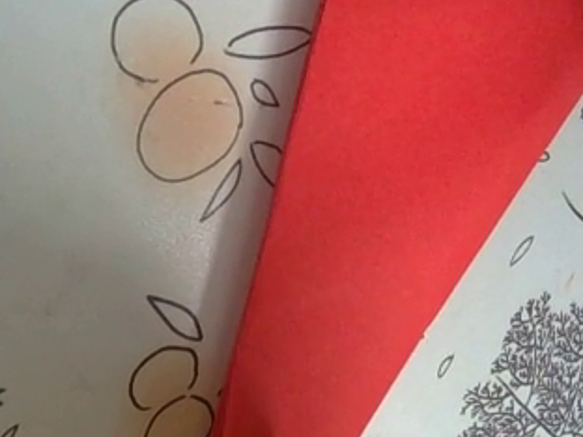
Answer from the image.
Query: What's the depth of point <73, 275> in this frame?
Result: 7.3 cm
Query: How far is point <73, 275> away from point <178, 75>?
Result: 2.3 cm
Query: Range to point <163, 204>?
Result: 7.7 cm
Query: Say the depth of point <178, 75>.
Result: 7.4 cm
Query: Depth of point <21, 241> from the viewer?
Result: 6.9 cm
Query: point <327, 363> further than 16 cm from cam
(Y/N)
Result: N
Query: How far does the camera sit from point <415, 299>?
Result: 10.6 cm
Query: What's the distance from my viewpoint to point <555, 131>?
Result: 11.3 cm
